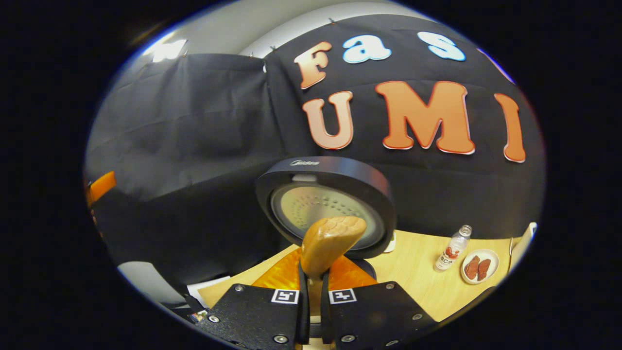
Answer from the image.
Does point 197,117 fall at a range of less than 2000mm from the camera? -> yes
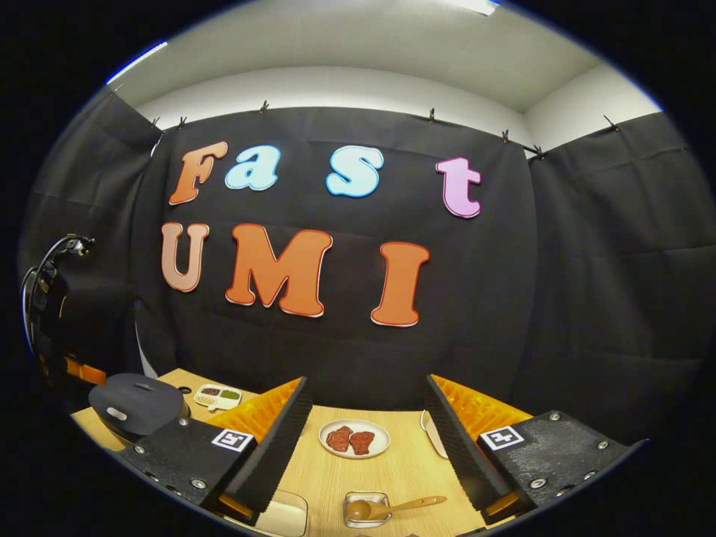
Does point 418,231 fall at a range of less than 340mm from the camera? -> no
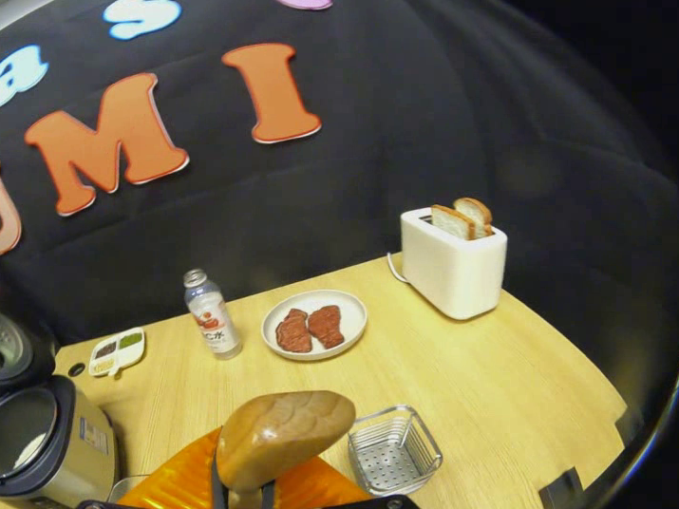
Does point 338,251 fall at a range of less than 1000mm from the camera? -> yes
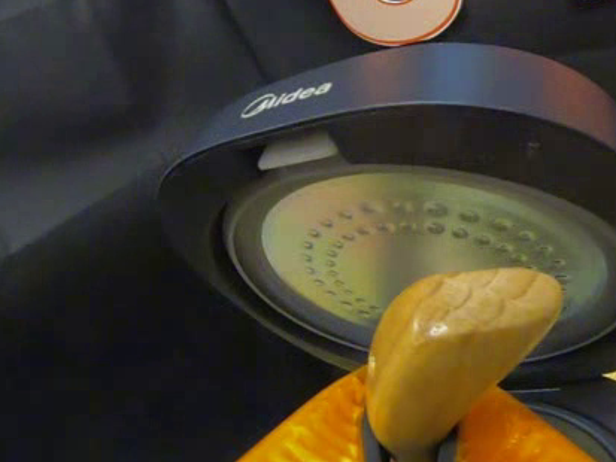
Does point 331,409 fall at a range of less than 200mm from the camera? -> yes
